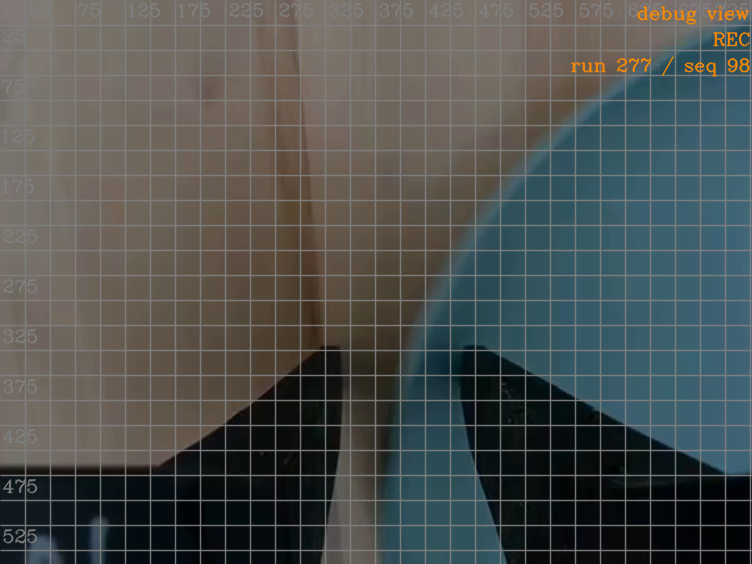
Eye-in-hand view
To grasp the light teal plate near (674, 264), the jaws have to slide right.
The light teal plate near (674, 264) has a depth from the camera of 11.7 cm.
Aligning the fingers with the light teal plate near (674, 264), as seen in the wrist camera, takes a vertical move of 2.0 cm up.
